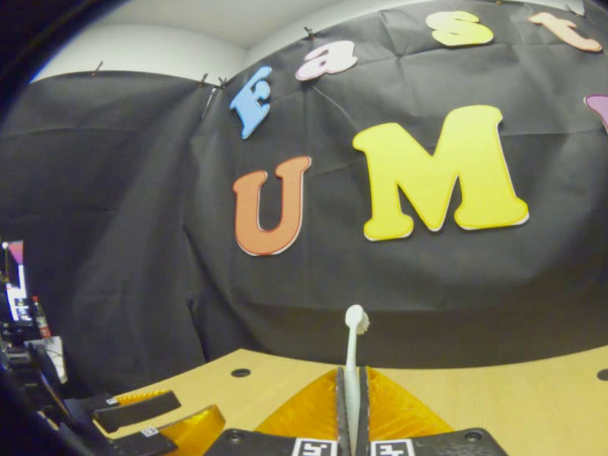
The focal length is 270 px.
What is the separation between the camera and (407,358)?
0.462 m

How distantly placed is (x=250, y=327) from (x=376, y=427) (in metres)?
0.729

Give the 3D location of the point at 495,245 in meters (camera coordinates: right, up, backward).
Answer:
(0.344, -0.027, -0.381)

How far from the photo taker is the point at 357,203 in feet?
1.926

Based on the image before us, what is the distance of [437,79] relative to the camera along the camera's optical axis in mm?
500

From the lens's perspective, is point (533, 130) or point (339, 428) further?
point (533, 130)

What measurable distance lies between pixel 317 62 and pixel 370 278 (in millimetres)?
844

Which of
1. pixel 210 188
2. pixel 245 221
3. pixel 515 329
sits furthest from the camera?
pixel 210 188

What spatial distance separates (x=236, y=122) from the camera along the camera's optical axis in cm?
98.6

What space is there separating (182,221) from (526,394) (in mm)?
1264

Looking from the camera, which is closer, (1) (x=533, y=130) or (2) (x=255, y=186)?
(1) (x=533, y=130)

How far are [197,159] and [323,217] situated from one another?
0.785 m

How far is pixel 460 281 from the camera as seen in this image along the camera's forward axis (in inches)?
16.27

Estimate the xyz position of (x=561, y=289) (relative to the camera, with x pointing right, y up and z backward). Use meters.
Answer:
(0.451, -0.112, -0.283)

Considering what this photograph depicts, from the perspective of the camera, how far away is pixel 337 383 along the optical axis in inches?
4.18

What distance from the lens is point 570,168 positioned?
278mm

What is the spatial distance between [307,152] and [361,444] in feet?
2.405

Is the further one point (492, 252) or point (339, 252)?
point (339, 252)

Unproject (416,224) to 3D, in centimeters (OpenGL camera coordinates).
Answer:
(22.5, 1.1, -49.3)

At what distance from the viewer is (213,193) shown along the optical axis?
37.93 inches

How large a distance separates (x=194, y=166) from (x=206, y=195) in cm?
23.8

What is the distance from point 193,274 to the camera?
3.133 ft

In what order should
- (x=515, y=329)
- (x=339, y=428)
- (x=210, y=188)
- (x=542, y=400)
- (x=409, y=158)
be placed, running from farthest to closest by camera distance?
(x=210, y=188), (x=409, y=158), (x=515, y=329), (x=542, y=400), (x=339, y=428)
